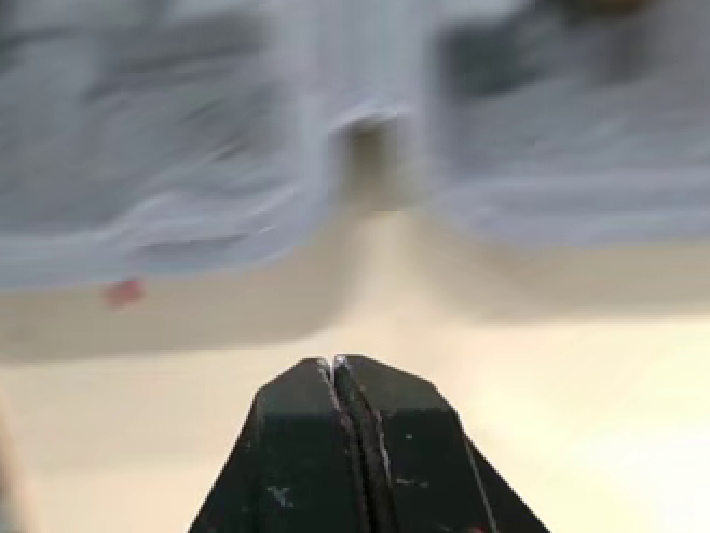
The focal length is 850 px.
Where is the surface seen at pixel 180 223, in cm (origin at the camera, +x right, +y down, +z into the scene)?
(-2.6, -0.6, 12.6)

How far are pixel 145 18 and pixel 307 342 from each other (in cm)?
5.5

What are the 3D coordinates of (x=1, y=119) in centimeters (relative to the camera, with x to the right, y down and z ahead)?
(-5.4, -2.2, 12.4)

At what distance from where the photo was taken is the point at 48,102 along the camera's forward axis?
0.126 metres

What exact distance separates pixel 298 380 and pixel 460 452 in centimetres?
2.0

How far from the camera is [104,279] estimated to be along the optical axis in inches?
4.91

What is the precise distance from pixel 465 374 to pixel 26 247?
0.070 metres

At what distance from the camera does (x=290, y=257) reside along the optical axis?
0.433ft

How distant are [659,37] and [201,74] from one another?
0.216ft

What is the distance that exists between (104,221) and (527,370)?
69mm

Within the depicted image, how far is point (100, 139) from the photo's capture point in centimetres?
12.6

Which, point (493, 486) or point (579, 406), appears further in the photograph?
point (579, 406)

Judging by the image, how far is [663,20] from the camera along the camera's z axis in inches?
4.96

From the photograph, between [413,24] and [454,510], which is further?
[413,24]

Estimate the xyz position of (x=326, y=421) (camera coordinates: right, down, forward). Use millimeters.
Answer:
(-3, 14, 75)

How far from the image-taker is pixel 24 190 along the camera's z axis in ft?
0.410

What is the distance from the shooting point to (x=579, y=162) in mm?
126

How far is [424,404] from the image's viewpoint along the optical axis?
3.13 inches

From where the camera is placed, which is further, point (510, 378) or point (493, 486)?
point (510, 378)

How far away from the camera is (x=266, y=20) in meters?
0.127
